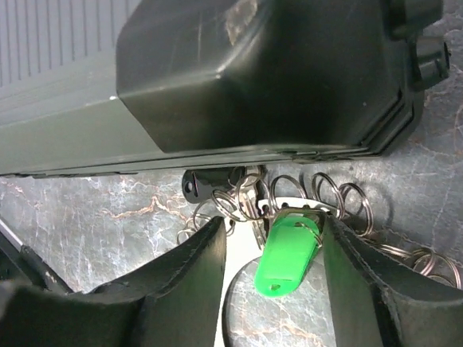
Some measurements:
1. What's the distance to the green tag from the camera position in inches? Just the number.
5.8
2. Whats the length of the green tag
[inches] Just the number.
1.5
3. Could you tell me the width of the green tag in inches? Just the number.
0.8
